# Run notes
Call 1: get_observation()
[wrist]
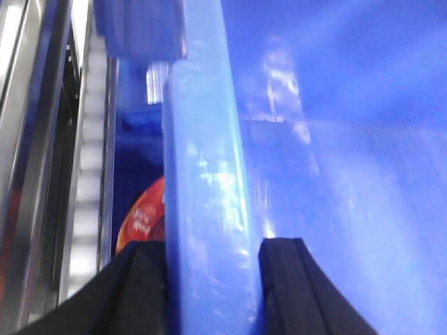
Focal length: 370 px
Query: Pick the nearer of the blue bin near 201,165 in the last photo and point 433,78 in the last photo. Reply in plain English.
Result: That would be the blue bin near 201,165 in the last photo.
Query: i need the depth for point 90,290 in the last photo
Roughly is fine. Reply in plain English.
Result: Looks like 0.08 m.
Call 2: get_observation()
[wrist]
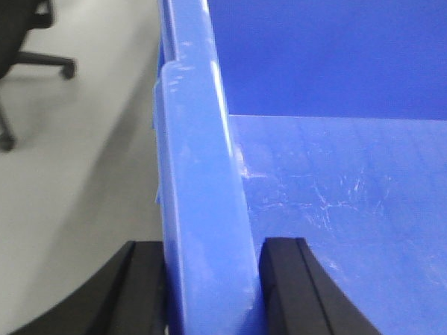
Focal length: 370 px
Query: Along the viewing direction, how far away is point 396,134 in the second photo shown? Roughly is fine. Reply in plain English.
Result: 0.36 m from the camera.
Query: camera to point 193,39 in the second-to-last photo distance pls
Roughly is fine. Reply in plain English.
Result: 0.12 m from the camera.
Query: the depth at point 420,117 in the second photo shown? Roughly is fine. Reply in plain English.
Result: It's roughly 0.38 m from the lens.
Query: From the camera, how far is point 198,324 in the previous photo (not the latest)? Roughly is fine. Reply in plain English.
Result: Point 198,324 in the previous photo (not the latest) sits about 0.08 m away.
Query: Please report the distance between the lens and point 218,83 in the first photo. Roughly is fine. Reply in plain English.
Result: Estimated at 0.12 m.
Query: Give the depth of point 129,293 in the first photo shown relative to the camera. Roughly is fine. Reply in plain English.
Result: It's roughly 0.08 m from the lens.
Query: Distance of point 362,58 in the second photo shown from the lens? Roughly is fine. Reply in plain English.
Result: 0.29 m from the camera.
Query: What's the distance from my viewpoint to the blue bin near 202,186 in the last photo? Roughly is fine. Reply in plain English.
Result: I'd say 0.11 m.
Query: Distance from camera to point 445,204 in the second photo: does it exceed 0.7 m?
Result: no
